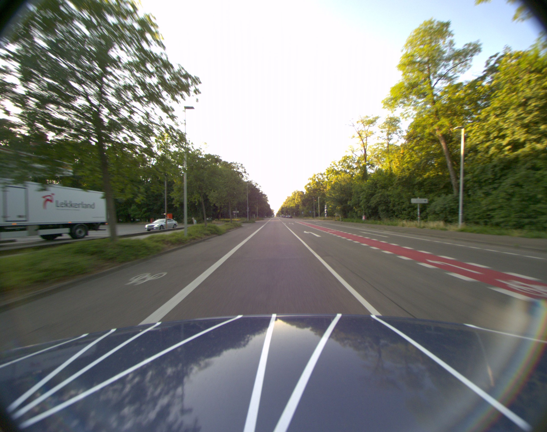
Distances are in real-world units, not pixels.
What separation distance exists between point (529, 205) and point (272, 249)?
634 inches

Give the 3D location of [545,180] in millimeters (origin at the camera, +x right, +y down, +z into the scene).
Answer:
(16619, -2327, 11779)

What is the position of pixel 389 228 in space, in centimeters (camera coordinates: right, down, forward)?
(1297, 116, 2171)

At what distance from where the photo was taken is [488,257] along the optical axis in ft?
24.4

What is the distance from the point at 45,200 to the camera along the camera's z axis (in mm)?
12065

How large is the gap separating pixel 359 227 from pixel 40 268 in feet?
91.7

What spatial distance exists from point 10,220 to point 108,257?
993 centimetres

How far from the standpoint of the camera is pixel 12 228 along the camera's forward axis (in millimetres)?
11077

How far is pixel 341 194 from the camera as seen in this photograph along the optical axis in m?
44.4

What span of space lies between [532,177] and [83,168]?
77.2 ft

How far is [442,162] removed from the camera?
2392cm

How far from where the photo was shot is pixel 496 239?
11670mm

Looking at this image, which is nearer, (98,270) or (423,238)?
(98,270)

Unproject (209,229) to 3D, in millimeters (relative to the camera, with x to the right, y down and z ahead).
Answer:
(-5617, 946, 16639)

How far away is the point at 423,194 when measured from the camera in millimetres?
22664

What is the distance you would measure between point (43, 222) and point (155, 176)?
10.1m

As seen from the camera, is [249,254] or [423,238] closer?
[249,254]

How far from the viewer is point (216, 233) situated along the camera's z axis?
1662 centimetres

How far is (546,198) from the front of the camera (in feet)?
43.6

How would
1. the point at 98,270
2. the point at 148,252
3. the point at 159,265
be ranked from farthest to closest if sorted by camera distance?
the point at 148,252 → the point at 159,265 → the point at 98,270

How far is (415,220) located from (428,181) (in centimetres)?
484

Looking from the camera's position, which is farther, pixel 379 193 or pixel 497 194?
pixel 379 193

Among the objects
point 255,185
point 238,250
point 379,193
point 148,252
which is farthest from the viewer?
point 255,185
